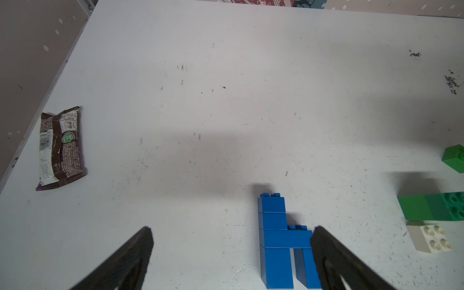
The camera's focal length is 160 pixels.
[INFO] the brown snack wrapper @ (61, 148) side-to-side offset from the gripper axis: Left 26.1 cm
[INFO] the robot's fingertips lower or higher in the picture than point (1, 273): Higher
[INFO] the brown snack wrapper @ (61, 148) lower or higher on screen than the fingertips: Higher
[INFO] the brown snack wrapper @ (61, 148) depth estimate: 25.1 cm
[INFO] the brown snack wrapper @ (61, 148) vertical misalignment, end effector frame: Down 3.4 cm
